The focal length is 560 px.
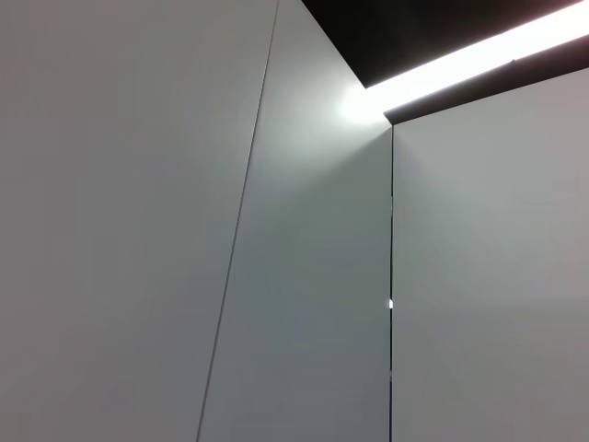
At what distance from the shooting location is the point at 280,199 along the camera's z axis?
2.460ft

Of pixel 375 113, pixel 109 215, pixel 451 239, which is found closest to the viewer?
pixel 109 215

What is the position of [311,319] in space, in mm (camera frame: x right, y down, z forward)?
(31, 130, 760)

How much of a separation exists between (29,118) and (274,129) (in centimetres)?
37.5

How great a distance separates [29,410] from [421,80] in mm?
2571

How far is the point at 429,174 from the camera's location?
108.9cm

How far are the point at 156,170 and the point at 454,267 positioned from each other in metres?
0.59

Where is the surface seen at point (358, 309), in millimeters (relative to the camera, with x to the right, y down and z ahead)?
(112, 138, 895)

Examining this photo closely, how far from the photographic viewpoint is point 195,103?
627mm

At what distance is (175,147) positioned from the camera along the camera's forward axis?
1.919 feet

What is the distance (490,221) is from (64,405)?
747 mm

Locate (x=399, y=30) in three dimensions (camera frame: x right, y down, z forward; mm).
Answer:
(526, -910, 2666)

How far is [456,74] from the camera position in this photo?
104.51 inches

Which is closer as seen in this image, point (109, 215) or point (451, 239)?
point (109, 215)

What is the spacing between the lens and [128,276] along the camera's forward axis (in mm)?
499

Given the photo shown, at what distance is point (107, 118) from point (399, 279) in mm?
664

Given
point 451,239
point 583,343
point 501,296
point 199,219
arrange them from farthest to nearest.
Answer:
point 451,239, point 501,296, point 583,343, point 199,219

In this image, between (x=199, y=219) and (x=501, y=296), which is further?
(x=501, y=296)

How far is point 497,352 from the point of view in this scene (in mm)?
849

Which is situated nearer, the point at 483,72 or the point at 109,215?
the point at 109,215

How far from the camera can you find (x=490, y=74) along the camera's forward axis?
267.9cm

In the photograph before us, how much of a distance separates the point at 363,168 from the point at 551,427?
509 mm

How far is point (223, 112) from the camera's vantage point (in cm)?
67.0
